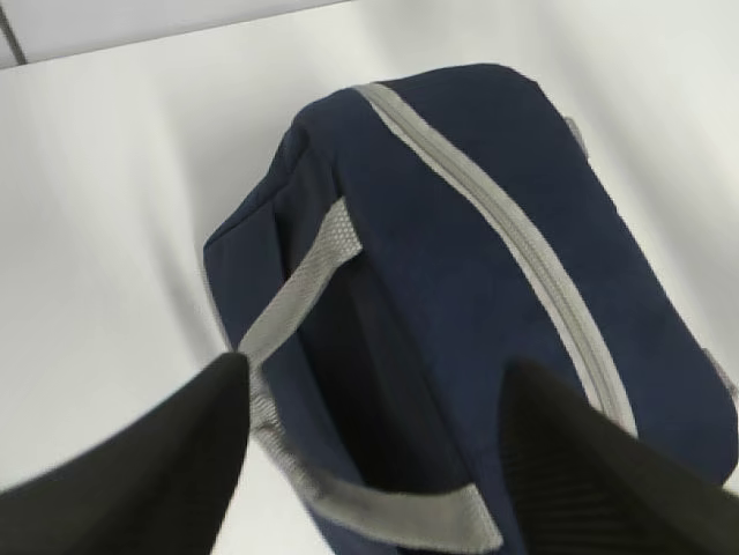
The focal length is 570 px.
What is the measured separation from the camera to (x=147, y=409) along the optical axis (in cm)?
36.6

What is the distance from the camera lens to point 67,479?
7.0 cm

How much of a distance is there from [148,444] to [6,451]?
1.090ft

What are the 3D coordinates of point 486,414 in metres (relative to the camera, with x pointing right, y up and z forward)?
(0.039, -0.052, 0.190)

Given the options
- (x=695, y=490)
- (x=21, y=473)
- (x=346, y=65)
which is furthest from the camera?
(x=346, y=65)

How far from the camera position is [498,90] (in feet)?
0.775

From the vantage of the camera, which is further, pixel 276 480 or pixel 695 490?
pixel 276 480

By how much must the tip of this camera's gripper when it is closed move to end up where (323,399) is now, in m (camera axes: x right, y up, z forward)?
(-0.023, -0.032, 0.136)

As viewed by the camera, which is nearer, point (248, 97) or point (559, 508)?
point (559, 508)

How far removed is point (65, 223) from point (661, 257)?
1.596 feet

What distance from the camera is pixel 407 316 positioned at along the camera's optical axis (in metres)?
0.196

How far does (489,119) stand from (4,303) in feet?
1.046

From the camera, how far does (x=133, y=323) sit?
0.377 metres

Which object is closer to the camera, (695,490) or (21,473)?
(695,490)

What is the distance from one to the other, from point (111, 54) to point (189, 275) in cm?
17.8

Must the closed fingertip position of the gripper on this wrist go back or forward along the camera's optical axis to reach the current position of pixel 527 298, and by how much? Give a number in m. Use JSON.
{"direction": "forward", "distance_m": 0.084}

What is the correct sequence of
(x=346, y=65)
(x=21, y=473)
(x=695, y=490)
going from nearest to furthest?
(x=695, y=490) < (x=21, y=473) < (x=346, y=65)

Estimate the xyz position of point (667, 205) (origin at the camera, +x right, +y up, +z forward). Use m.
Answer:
(0.279, 0.050, 0.535)

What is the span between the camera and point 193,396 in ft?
0.311

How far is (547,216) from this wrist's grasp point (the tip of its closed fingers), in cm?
12.6

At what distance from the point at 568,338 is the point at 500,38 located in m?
0.416

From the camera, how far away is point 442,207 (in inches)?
8.17

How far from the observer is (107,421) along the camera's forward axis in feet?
1.175

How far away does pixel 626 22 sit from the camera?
590 millimetres

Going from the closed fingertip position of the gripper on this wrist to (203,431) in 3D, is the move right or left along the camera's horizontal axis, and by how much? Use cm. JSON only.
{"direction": "left", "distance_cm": 2.8}

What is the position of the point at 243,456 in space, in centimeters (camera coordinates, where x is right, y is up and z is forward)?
(-2.5, -4.0, 11.5)

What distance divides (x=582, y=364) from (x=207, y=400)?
0.492 feet
